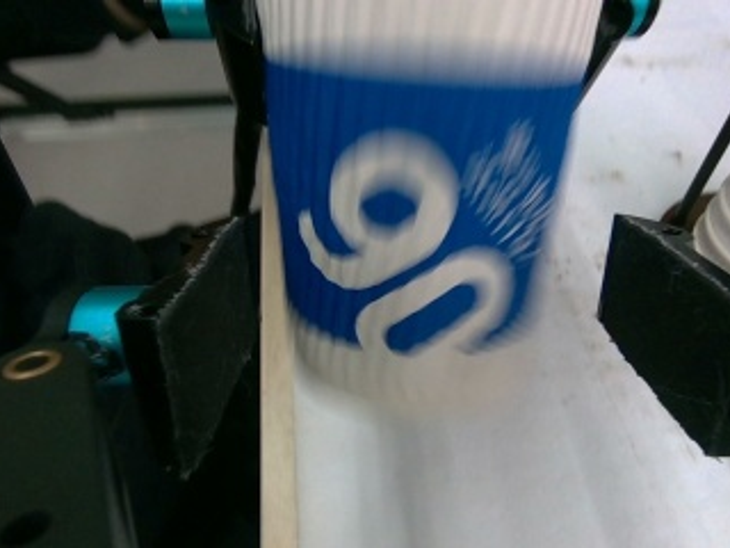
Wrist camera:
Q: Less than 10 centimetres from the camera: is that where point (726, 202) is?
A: no
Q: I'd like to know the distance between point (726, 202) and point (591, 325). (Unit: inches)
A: 3.4 inches
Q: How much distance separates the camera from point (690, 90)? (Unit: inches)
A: 14.5 inches
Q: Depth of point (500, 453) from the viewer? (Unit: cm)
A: 20.5 centimetres
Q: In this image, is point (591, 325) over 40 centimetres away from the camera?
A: no
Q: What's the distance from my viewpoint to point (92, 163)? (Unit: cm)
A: 128.0 centimetres
